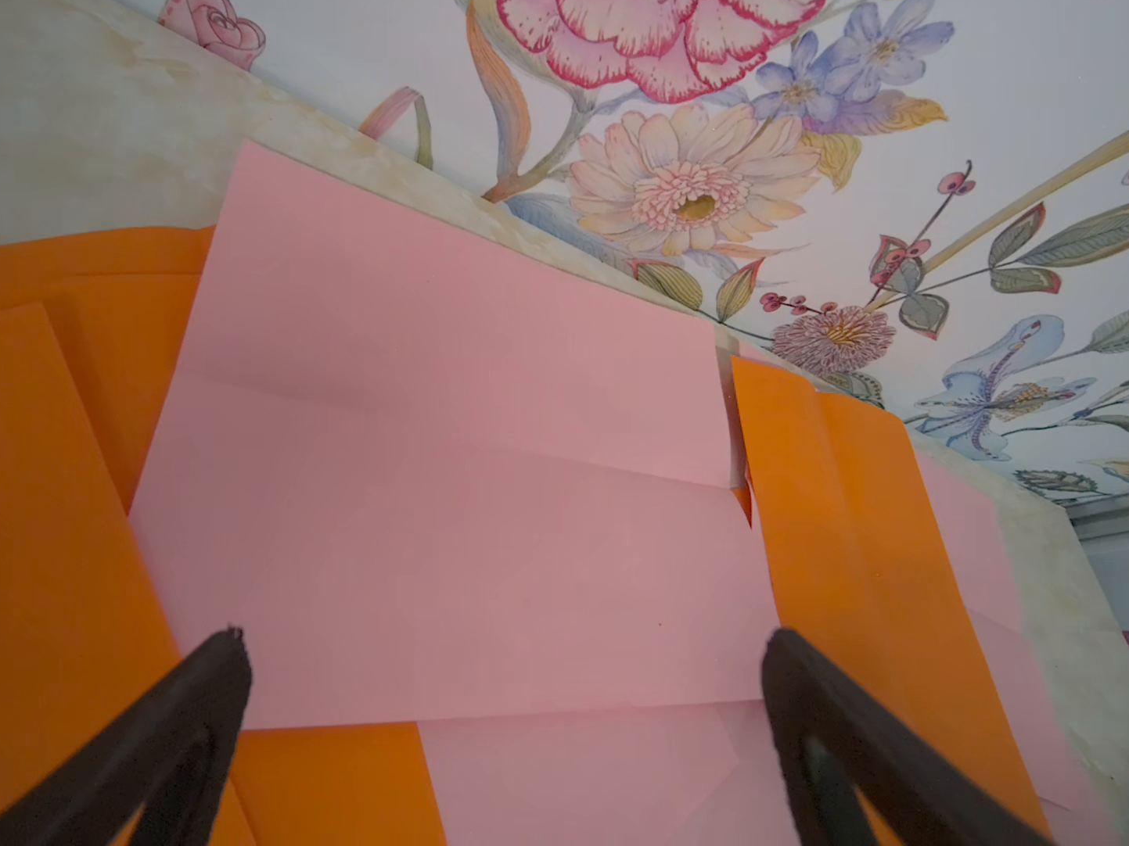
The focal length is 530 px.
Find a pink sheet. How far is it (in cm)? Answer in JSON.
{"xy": [433, 489], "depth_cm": 22.3}
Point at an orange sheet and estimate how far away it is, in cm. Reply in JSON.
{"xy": [835, 472], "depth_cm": 35.7}
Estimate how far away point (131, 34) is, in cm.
25.4
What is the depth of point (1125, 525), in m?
0.561
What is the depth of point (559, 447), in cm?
26.9
